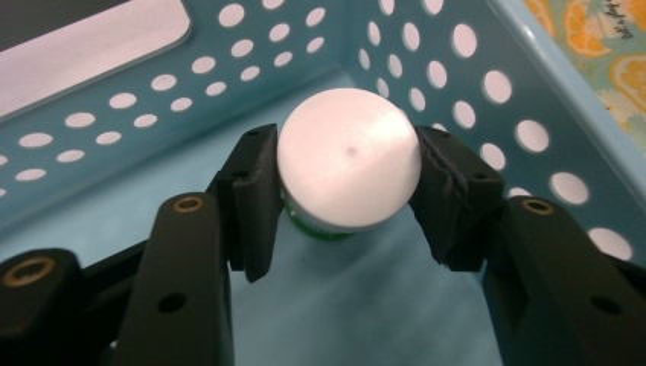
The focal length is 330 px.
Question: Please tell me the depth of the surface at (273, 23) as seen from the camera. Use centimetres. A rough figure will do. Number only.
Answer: 11

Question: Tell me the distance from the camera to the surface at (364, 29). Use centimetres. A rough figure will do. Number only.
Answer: 12

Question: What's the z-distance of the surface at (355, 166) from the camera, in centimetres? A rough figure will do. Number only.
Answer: 8

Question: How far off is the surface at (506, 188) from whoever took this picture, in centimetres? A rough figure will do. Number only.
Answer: 9

